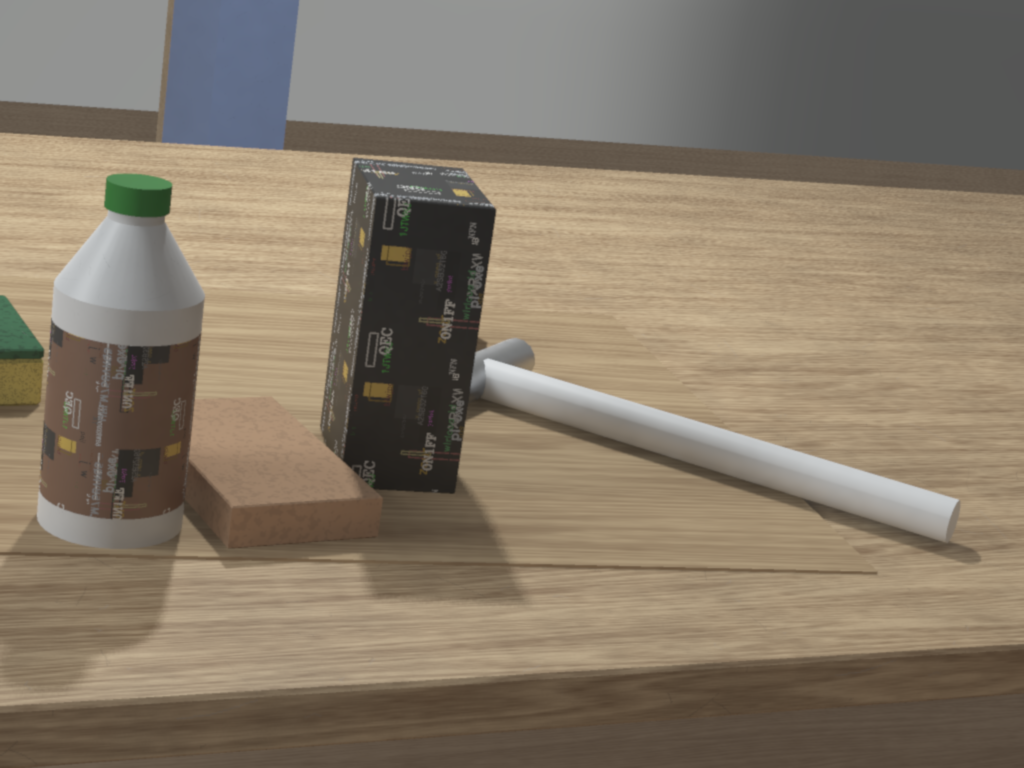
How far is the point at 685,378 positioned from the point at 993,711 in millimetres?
1430

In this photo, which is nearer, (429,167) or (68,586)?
(68,586)

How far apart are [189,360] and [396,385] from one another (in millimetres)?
140

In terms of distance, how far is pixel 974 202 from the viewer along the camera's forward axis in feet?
6.772

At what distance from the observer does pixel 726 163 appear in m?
6.119

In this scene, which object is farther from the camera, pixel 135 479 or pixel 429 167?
pixel 429 167

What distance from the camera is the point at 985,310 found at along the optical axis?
1.591 m

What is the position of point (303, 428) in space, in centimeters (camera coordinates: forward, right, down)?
(100.5, -11.2, 2.4)

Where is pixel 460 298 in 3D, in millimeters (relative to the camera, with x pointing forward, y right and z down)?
(970, -27, -44)

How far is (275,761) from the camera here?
6.991 ft

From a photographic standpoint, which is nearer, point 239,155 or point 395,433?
point 395,433

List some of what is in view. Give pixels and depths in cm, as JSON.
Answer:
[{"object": "bottle", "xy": [121, 377], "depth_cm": 85.1}, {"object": "hammer", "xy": [707, 444], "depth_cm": 108.9}]

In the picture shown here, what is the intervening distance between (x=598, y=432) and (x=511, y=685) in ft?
1.070

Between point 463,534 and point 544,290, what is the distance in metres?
0.511

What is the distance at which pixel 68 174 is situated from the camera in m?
1.573

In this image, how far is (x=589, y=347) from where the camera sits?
130.7cm

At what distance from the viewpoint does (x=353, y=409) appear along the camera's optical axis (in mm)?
978

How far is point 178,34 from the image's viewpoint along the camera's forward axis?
3540mm
